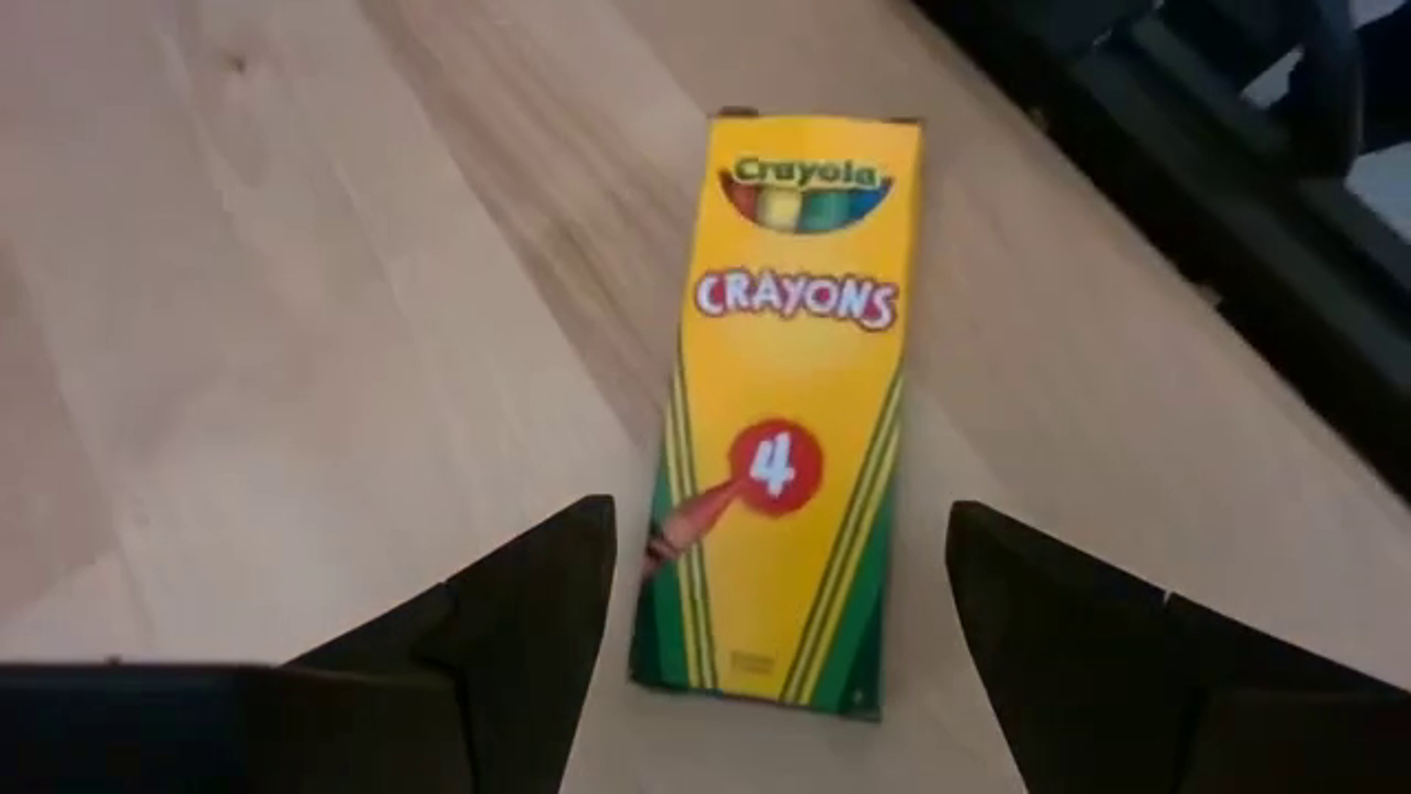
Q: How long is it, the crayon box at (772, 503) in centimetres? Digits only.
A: 9.7
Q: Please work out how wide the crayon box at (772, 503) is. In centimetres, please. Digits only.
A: 3.7
